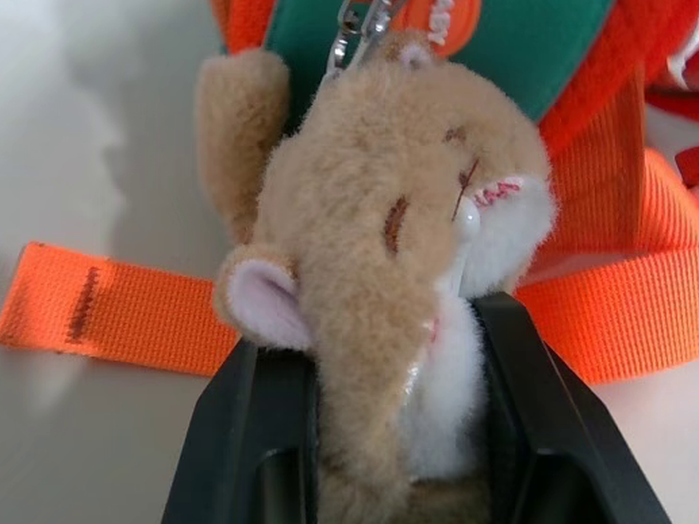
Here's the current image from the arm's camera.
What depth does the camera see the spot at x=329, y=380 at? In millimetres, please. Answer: 64 millimetres.
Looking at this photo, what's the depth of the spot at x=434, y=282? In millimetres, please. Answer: 72 millimetres.
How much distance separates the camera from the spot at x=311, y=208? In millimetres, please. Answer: 68 millimetres.
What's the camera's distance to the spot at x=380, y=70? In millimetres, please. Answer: 78 millimetres.
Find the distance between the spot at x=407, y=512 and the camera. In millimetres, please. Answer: 67 millimetres.
